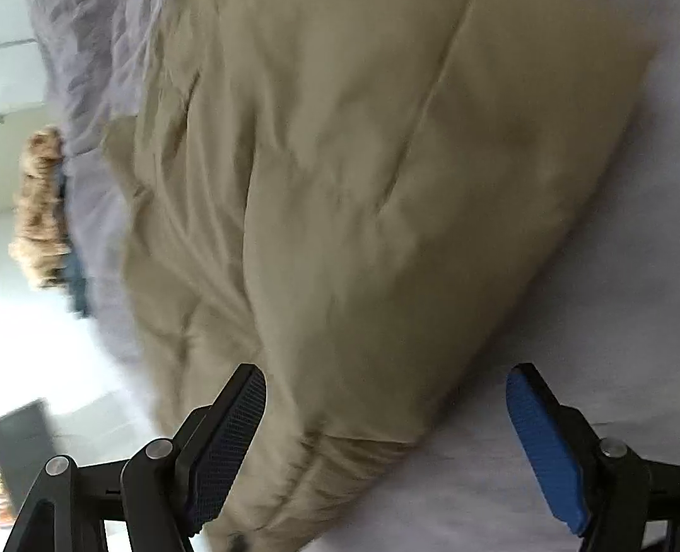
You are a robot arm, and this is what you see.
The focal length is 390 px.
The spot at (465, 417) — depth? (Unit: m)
0.18 m from the camera.
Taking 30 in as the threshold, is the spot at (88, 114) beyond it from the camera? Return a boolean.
false
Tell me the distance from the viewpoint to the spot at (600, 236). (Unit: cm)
12 cm.
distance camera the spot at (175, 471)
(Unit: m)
I'd estimate 0.07 m.
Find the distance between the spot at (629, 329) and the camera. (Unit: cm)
Roughly 12 cm.
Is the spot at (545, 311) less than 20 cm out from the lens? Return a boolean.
true
